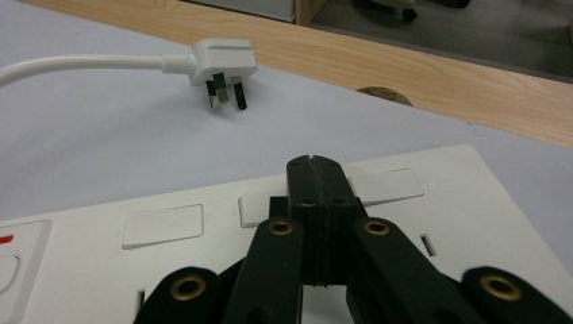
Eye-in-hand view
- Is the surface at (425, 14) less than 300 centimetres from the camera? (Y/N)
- Y.
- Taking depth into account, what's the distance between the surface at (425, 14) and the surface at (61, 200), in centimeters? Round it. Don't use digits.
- One hundred eighty centimetres.
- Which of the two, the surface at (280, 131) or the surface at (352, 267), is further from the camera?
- The surface at (280, 131).
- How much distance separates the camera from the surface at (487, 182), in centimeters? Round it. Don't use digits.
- Twelve centimetres.
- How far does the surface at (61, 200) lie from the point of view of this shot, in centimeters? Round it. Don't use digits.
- Fifteen centimetres.
